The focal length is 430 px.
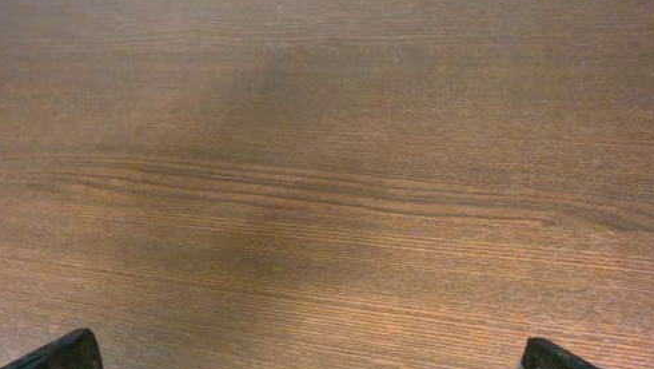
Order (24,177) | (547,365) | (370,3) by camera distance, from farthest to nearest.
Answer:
(370,3)
(24,177)
(547,365)

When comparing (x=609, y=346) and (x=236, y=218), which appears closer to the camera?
(x=609, y=346)

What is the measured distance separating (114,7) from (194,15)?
10.9cm

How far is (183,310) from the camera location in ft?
0.99

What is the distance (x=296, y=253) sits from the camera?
1.027 feet

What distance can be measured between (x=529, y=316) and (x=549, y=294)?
2.0cm

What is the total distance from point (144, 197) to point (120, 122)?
9.3cm

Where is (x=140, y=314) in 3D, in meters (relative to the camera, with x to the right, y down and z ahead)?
(-0.135, 0.094, 0.305)

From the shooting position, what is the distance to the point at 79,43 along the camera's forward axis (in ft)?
1.55

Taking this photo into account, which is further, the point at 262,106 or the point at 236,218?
the point at 262,106

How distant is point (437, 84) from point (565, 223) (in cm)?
15.2

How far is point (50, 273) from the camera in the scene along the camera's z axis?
0.33 meters

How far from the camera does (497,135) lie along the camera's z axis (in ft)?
1.12

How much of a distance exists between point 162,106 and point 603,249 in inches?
14.80

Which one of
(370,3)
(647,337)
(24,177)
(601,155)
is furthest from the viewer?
(370,3)

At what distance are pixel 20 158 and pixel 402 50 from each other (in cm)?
37.1

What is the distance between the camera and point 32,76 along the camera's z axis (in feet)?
1.49

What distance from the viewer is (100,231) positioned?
345 mm

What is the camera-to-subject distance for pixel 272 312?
0.963ft

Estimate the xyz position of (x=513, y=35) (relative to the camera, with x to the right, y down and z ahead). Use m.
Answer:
(0.165, -0.132, 0.392)

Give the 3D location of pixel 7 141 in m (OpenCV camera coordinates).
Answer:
(-0.312, -0.043, 0.411)

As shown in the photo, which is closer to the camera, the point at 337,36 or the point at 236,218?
the point at 236,218

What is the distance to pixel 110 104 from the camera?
41.6 centimetres
